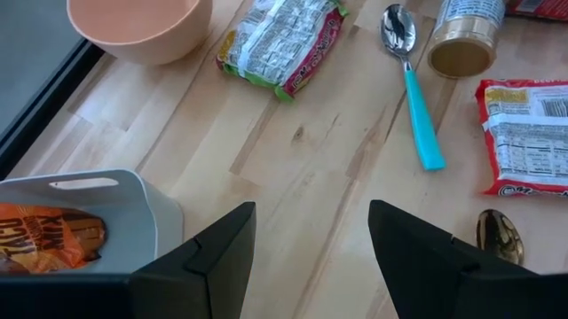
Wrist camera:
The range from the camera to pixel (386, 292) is 250 mm.
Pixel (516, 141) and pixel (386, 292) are 175 mm apart.
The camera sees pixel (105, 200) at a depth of 279 mm.
